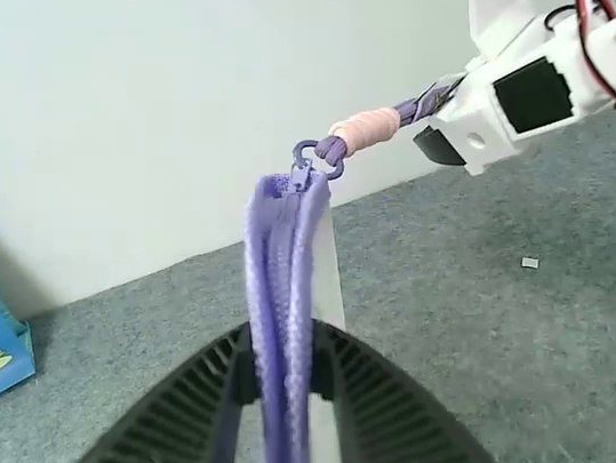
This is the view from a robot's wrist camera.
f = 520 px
Which is farther out, the point at <8, 369> or the point at <528, 33>?
The point at <8, 369>.

is the point at <593, 126> further away than 270 mm from cam
Reply YES or NO.
YES.

Depth estimate for the point at <471, 215>, please. I need it in mm.
Roughly 497 mm.

Does the camera see the point at <418, 278> at a greater distance than the point at <47, 218>? Reply YES or NO.
NO.

Please tell me the depth of the point at <128, 142> as seen from the camera. I need it in mm.
Roughly 556 mm.

